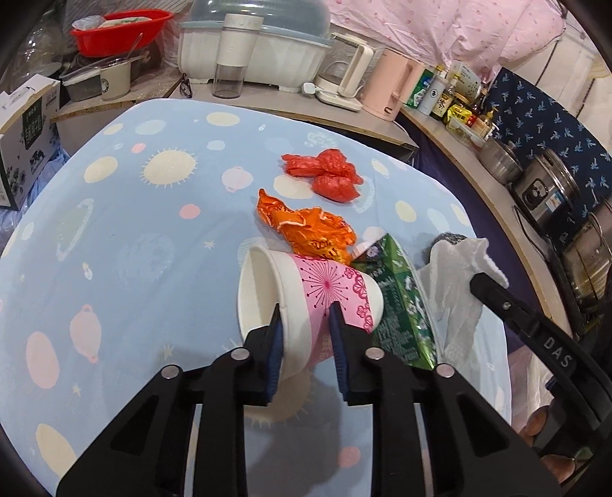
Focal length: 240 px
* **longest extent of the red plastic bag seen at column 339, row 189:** 5 centimeters.
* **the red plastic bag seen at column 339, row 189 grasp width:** 3 centimeters.
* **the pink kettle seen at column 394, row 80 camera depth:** 55 centimeters.
